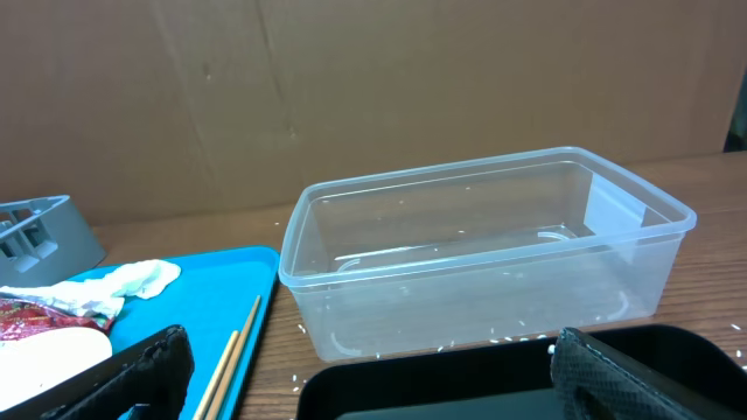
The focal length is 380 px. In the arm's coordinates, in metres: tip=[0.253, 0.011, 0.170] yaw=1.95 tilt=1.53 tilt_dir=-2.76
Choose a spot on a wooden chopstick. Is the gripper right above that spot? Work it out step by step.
Wooden chopstick: pixel (237, 351)
Spot straight below the gripper: below the picture
Error right in the picture: about -0.148 m
Error up in the picture: about 0.179 m
Picture right, in the arm's axes = (cos(yaw), sin(yaw)) = (cos(1.95), sin(1.95)) = (-0.370, 0.929)
Picture up, in the arm's axes = (-sin(yaw), cos(yaw)) = (-0.929, -0.370)
Move = error right * picture right + error up * picture up = -0.148 * (-0.370, 0.929) + 0.179 * (-0.929, -0.370) = (-0.112, -0.204) m
New position = tip + move = (0.253, 0.011) + (-0.112, -0.204) = (0.141, -0.193) m
Length of the move = sqrt((-0.112)^2 + (-0.204)^2) = 0.233 m
Lined up (within 0.02 m)? 0.233 >= 0.02, so no
